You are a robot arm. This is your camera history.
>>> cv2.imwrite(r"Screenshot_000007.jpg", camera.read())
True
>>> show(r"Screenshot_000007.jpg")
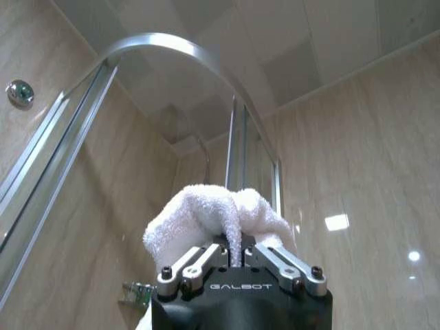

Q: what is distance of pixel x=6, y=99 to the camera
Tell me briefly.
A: Somewhere near 103.3 centimeters.
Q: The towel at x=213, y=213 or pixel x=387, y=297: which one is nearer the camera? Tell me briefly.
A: The towel at x=213, y=213 is nearer.
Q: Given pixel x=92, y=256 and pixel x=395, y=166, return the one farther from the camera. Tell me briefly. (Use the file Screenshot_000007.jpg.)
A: Pixel x=92, y=256, by depth.
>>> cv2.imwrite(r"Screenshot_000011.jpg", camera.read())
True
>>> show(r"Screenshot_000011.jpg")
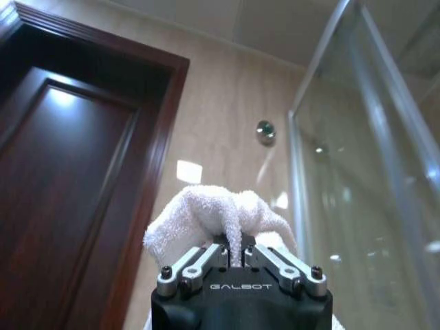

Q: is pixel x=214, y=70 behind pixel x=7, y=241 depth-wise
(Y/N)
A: Y.
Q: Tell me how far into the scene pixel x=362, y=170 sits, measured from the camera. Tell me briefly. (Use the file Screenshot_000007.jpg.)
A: Roughly 106.7 centimeters from the viewpoint.
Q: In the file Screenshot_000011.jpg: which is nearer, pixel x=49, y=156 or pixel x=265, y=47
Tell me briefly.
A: Pixel x=49, y=156 is the nearer one.
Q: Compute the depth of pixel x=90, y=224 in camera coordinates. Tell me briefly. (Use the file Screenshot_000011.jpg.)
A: 80.6 centimeters or so.
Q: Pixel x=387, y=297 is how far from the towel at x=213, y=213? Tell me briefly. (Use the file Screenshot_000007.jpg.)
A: Roughly 91.2 centimeters in a straight line.
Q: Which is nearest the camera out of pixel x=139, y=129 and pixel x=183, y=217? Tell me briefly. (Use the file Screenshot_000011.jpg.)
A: Pixel x=183, y=217 is closer.
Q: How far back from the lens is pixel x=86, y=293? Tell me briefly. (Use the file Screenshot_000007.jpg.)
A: 115.4 centimeters or so.
